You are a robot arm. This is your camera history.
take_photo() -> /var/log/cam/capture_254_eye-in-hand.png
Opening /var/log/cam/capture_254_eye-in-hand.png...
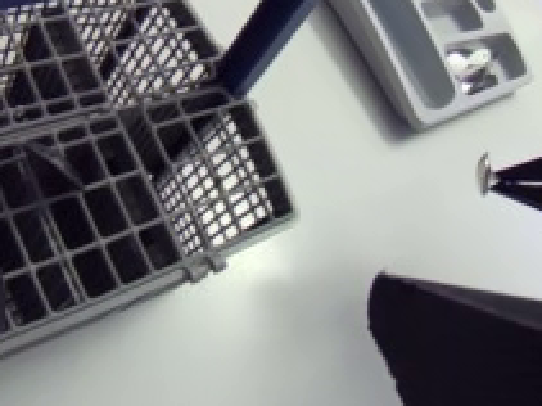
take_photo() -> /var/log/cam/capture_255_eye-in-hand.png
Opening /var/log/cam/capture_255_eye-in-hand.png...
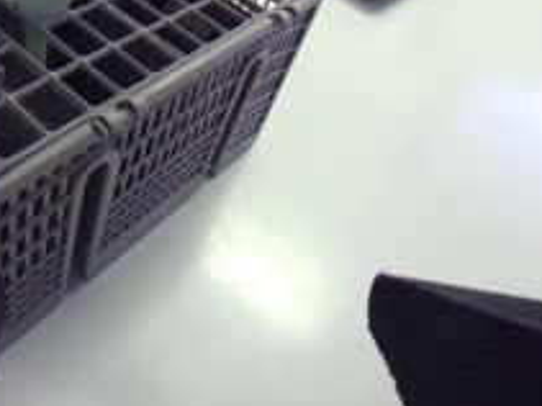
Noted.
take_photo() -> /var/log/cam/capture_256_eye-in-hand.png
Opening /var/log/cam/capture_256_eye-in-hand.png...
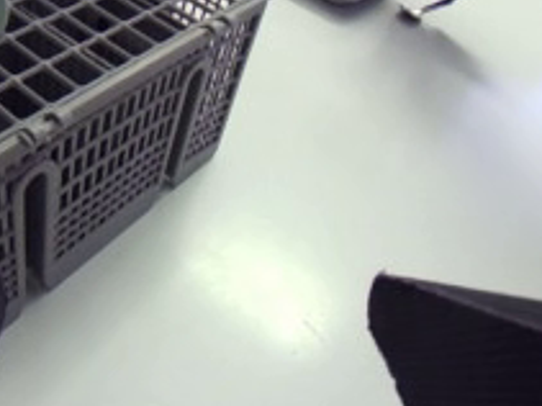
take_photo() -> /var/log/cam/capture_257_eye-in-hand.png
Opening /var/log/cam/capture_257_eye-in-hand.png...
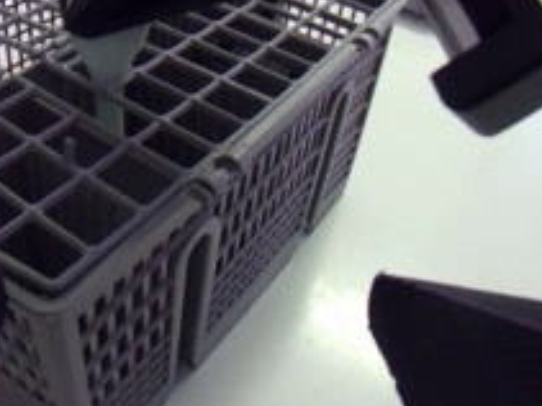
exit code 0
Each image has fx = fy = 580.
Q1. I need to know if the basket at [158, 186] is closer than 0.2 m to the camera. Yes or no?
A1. Yes

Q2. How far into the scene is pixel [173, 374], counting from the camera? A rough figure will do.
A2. It's 0.22 m away.

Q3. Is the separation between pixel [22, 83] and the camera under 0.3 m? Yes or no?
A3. Yes

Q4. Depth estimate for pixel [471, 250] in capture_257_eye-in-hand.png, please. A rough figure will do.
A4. I'd say 0.31 m.

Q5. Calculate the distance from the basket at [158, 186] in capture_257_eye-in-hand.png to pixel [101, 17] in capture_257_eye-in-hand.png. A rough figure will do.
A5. Looks like 0.05 m.

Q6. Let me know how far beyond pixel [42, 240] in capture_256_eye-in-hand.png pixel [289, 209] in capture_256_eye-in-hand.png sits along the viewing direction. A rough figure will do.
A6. It's 0.12 m farther away.

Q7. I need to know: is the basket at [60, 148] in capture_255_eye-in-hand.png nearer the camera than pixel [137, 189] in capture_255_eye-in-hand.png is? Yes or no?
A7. Yes

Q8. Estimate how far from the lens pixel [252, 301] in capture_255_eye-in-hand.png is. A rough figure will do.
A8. Its depth is about 0.29 m.

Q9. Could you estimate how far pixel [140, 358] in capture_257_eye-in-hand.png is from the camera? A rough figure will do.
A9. Estimated at 0.18 m.

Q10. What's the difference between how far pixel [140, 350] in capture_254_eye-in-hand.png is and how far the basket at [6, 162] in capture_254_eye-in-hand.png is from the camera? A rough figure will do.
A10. Pixel [140, 350] in capture_254_eye-in-hand.png sits 0.12 m further back.

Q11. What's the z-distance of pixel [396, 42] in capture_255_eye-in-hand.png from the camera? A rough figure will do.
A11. Around 0.50 m.

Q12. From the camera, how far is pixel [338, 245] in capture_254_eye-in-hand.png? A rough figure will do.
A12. That's 0.43 m.

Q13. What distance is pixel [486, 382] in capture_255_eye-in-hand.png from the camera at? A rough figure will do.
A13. I'd estimate 0.07 m.

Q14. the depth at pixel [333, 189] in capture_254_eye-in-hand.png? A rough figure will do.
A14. The camera is 0.45 m from pixel [333, 189] in capture_254_eye-in-hand.png.

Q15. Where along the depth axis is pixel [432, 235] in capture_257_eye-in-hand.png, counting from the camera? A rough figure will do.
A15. I'd say 0.32 m.

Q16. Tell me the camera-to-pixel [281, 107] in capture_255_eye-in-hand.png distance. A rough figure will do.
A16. The depth is 0.39 m.

